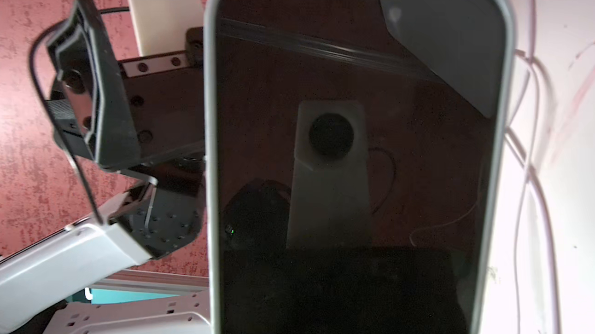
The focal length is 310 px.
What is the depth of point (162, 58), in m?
0.194
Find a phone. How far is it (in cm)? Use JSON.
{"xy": [359, 60], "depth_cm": 7.6}
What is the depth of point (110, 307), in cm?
36.9
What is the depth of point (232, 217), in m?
0.079
